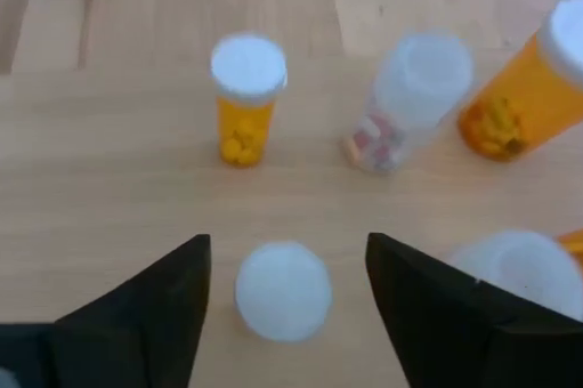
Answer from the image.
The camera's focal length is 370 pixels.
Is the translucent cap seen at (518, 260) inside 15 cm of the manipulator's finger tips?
Yes.

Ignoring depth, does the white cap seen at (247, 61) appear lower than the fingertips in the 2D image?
No.

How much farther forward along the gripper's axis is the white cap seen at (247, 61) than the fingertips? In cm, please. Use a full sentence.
Only counting the approach direction, the white cap seen at (247, 61) is forward of the fingertip plane by 3.9 cm.

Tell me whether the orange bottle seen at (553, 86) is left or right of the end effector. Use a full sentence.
Horizontally, the orange bottle seen at (553, 86) is offset from the gripper to the right.

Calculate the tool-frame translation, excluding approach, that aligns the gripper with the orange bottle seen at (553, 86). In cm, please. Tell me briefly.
Move 10.9 cm right and 4.2 cm up.

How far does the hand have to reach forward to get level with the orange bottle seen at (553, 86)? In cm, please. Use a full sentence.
Projected onto the approach axis, the distance from the fingertips to the orange bottle seen at (553, 86) comes to 5.5 cm.

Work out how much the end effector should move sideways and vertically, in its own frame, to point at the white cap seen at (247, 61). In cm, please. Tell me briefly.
The gripper should go 1.3 cm left and 5.1 cm up.

